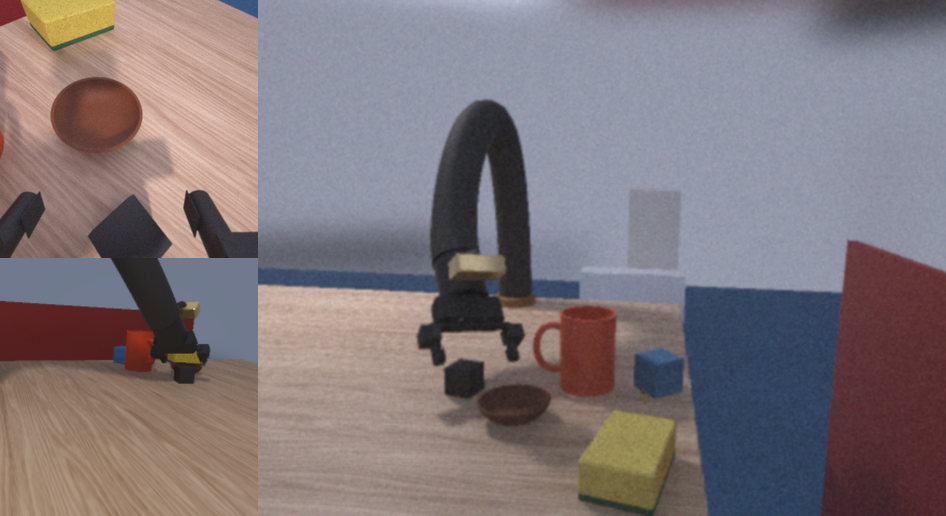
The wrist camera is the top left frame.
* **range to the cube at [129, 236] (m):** 0.099
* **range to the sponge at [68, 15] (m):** 0.194
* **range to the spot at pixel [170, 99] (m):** 0.203
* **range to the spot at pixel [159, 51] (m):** 0.245
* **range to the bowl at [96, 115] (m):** 0.174
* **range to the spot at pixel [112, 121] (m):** 0.173
